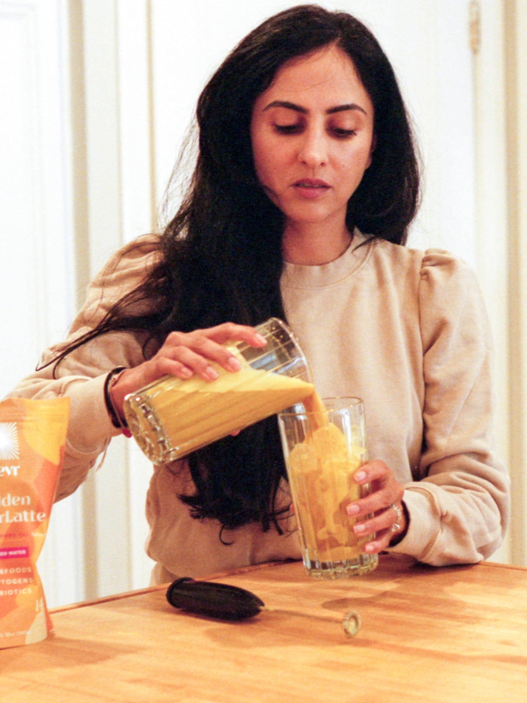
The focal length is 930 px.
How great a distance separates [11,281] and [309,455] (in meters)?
1.54

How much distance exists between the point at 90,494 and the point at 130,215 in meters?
0.71

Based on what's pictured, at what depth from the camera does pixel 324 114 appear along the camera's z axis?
1.37 metres

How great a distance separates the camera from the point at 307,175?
53.9 inches

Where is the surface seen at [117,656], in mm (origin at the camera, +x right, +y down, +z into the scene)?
(-133, 278, 849)

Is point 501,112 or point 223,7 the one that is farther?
point 501,112

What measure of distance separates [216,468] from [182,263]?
0.33 m

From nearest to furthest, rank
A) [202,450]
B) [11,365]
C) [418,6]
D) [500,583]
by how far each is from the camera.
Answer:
[500,583] < [202,450] < [11,365] < [418,6]

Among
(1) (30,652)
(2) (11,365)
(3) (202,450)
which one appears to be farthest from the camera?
(2) (11,365)

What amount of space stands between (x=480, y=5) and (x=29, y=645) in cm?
258

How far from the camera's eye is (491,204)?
114 inches

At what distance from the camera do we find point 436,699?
714 millimetres

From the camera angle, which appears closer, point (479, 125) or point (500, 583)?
point (500, 583)

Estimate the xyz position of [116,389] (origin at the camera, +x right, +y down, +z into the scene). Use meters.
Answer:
(-0.18, 0.05, 1.15)

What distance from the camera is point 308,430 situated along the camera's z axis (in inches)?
38.5

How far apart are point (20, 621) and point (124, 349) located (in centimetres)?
63

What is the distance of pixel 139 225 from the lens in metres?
2.37

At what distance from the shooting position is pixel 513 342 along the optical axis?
290 cm

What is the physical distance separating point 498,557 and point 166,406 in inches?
86.2

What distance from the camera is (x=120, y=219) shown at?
2356 mm

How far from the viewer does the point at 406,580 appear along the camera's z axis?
3.72 feet

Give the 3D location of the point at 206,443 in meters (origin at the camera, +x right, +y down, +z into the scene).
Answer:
(-0.06, 0.10, 0.97)
